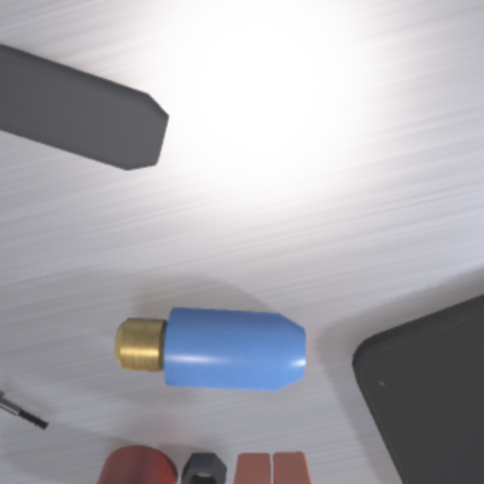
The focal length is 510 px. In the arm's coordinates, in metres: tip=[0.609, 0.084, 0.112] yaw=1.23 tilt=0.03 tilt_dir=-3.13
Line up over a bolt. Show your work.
Bolt: at (14, 409)
Spot straight below the gripper: (271, 417)
Offset right in the picture ≈ -0.078 m
Offset up in the picture ≈ 0.008 m
Picture right, in the arm's axes = (cos(yaw), sin(yaw)) = (cos(1.23), sin(1.23)) = (0.334, 0.942)
Picture up, in the arm's axes = (-sin(yaw), cos(yaw)) = (-0.942, 0.334)
Move = offset right × picture right + offset up × picture up = -0.078 × (0.334, 0.942) + 0.008 × (-0.942, 0.334) = (-0.034, -0.071) m
Target = tip + move = (0.609, 0.084) + (-0.034, -0.071) = (0.575, 0.013) m
Distance to move = √((-0.034)² + (-0.071)²) = 0.079 m
Lined up already (within 0.02 m)? 0.079 ≥ 0.02, so no
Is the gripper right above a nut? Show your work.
Nut: at (199, 481)
Spot straight below the gripper: (271, 417)
Offset right in the picture ≈ -0.024 m
Offset up in the picture ≈ -0.024 m
Picture right, in the arm's axes = (cos(yaw), sin(yaw)) = (cos(1.23), sin(1.23)) = (0.334, 0.942)
Picture up, in the arm's axes = (-sin(yaw), cos(yaw)) = (-0.942, 0.334)
Move = offset right × picture right + offset up × picture up = -0.024 × (0.334, 0.942) + (-0.024) × (-0.942, 0.334) = (0.015, -0.031) m
Target = tip + move = (0.609, 0.084) + (0.015, -0.031) = (0.624, 0.053) m
Distance to move = √(0.015² + (-0.031)²) = 0.034 m
Lined up (within 0.02 m)? 0.034 ≥ 0.02, so no
